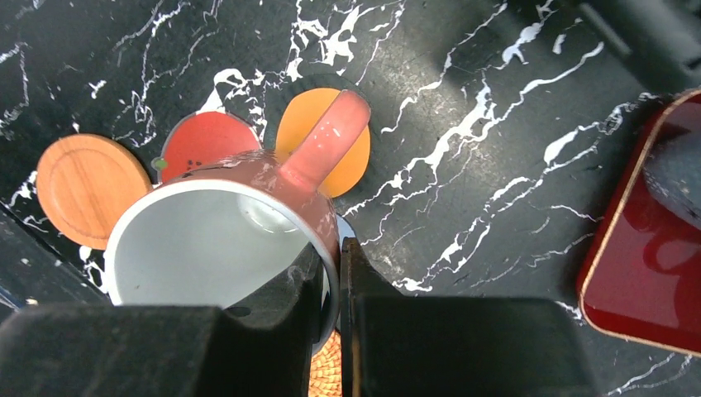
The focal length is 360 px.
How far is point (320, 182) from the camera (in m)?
0.132
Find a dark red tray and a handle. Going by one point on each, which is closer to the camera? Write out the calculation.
Dark red tray: pixel (638, 283), depth ≈ 25.4 cm
Handle: pixel (320, 152), depth ≈ 12.4 cm
Comparison: 12.4 < 25.4
Closer to the camera: handle
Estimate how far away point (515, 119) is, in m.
0.236
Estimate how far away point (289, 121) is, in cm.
24.6
